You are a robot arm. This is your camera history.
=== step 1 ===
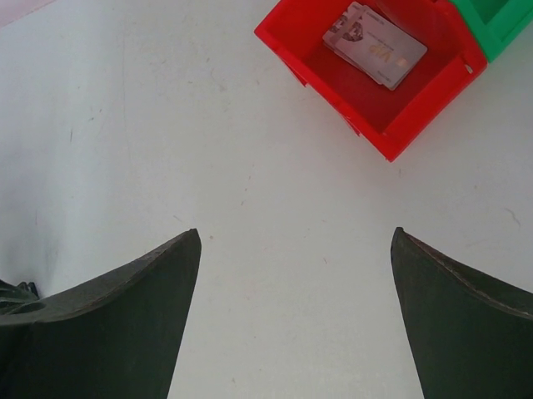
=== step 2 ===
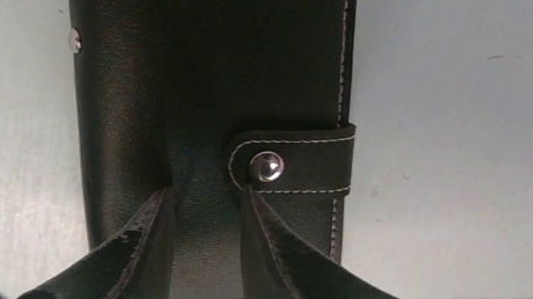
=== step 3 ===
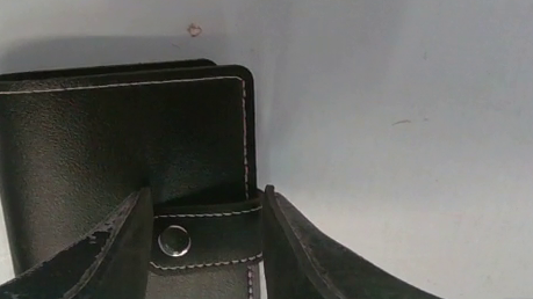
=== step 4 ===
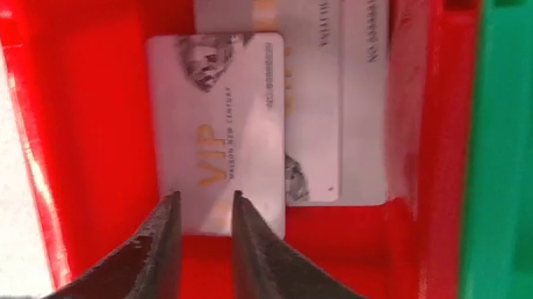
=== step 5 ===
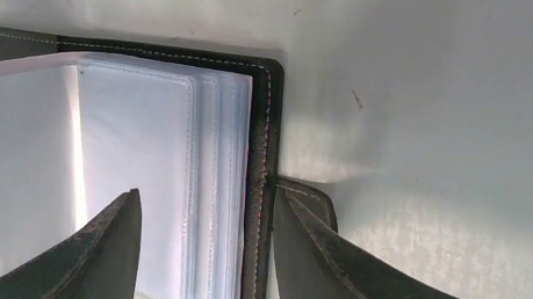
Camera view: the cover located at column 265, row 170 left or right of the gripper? right
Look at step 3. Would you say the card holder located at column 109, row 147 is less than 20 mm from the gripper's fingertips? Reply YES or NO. NO
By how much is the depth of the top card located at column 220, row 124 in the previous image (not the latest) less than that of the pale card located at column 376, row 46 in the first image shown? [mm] 171
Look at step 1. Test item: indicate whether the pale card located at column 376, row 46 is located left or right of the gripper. right
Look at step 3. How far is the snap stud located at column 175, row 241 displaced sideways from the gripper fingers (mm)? left 9
